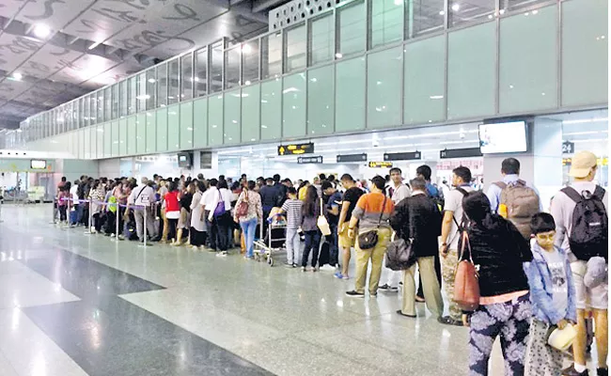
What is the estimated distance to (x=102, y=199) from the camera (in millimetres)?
15023

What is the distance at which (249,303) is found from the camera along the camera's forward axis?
6398mm

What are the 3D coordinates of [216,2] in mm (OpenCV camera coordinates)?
(-2837, -5928, 15648)

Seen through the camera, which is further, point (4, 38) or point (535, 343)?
point (4, 38)

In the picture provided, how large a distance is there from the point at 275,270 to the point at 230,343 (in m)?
4.18

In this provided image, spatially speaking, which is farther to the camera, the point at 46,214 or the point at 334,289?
the point at 46,214

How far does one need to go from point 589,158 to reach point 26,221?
65.1ft

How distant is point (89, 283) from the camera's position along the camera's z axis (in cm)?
750

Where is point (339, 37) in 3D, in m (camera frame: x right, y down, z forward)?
(0.96, -4.24, 13.76)

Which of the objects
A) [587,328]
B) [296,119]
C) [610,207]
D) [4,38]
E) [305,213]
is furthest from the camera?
[4,38]

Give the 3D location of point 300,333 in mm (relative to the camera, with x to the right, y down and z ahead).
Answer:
(-54, 1518, 5121)

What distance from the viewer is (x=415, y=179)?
232 inches

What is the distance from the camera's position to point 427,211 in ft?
18.7

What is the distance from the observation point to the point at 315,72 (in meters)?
14.3

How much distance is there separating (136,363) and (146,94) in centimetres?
2083

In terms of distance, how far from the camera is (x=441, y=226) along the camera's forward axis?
19.0 feet

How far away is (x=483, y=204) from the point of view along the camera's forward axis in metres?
3.04

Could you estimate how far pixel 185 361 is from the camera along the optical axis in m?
4.28

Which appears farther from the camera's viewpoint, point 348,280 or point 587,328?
point 348,280

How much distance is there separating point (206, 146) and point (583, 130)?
42.0 ft

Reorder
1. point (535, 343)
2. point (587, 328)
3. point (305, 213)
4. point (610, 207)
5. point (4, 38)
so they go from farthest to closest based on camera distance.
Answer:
point (4, 38)
point (305, 213)
point (587, 328)
point (535, 343)
point (610, 207)

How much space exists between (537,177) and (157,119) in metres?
17.0

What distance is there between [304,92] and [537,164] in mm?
7199
